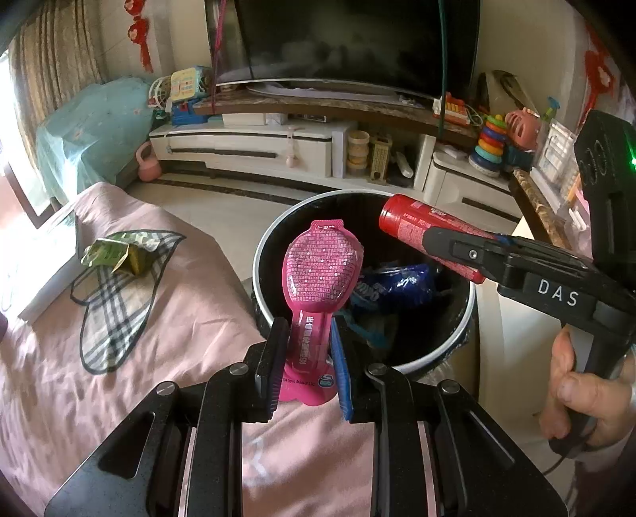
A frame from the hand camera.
Is it the case that the surface at column 188, row 119 lies farther from the camera than the surface at column 392, row 300? True or false?
Answer: True.
Point to a black trash bin.
Answer: column 457, row 338
Range to the pink pouch in cm? Leave out the unit.
Answer: 12.6
Length of the straight line joining the surface at column 303, row 432 and the surface at column 487, row 172 in cm? Leave out the unit.
Answer: 98.2
